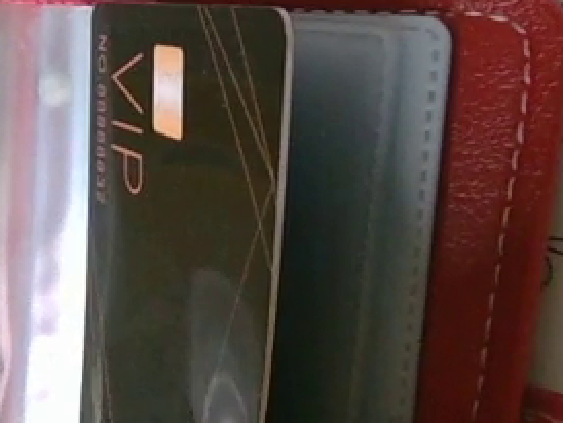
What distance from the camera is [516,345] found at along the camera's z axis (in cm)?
8.6

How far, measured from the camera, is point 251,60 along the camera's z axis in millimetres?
86

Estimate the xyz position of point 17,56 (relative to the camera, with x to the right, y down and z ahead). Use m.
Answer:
(-0.041, -0.024, 0.123)

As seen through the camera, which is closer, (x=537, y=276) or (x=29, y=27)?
(x=537, y=276)

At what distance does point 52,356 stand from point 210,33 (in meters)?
0.060

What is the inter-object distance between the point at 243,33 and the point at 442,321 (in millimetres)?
38

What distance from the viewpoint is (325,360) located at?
9.7 centimetres

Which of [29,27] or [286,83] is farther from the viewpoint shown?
[29,27]

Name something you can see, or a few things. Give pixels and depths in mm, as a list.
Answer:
- open holder [485,214]: 86 mm

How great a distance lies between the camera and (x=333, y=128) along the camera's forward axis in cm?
9.3

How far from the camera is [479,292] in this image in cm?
8.7

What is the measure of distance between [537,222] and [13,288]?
0.083 meters

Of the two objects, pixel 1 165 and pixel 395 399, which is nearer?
pixel 395 399

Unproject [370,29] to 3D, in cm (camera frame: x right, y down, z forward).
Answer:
(1.0, -2.0, 9.0)

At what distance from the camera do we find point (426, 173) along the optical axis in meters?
0.088

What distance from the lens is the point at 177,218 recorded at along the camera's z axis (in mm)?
97

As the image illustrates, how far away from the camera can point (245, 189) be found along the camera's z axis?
88 mm

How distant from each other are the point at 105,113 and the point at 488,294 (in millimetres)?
54
